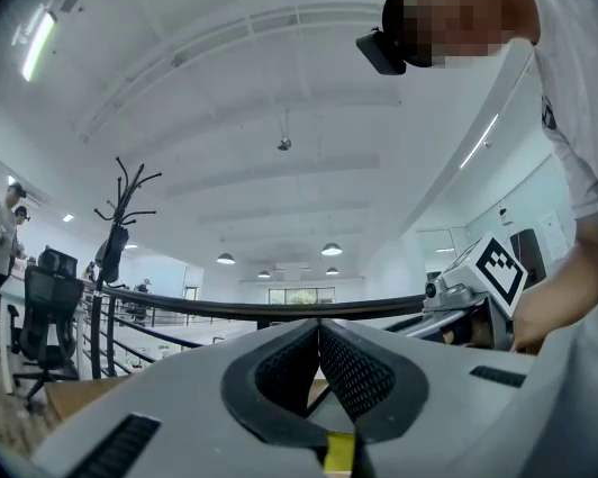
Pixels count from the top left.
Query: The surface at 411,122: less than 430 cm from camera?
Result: Yes.
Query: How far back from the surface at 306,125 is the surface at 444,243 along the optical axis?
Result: 67 cm.
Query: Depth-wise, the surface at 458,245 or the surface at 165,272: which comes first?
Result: The surface at 458,245.
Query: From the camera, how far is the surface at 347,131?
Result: 287 cm.
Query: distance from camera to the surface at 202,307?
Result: 78 cm.
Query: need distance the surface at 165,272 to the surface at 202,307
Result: 676 cm.
